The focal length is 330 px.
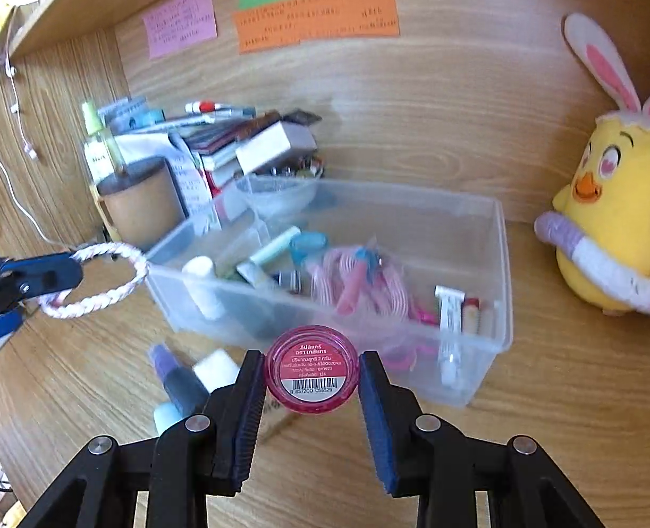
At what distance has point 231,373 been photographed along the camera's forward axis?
0.19 metres

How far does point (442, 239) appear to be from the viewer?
290mm

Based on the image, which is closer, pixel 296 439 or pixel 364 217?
pixel 296 439

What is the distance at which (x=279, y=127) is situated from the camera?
1.113 feet

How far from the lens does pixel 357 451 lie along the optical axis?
0.17 m

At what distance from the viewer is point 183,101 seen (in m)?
0.44

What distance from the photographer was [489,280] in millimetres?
231

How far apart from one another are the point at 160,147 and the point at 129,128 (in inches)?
6.39

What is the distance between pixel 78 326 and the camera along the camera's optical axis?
0.29m

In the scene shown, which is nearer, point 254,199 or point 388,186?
point 388,186

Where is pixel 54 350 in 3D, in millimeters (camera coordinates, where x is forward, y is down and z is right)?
(261, 92, -296)

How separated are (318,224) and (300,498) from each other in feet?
0.84

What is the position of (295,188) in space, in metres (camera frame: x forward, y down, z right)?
(0.323, -0.076, -0.029)

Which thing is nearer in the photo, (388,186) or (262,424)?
(262,424)

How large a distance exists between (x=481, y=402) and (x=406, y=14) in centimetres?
36.2

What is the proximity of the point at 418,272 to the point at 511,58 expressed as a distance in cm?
24.9

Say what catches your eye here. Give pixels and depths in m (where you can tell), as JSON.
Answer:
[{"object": "small round pink jar", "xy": [311, 371], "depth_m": 0.116}, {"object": "bin", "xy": [495, 267]}, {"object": "bracelet", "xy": [113, 280]}, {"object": "yellow chick plush", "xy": [629, 225]}]

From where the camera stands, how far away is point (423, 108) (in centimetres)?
32.6
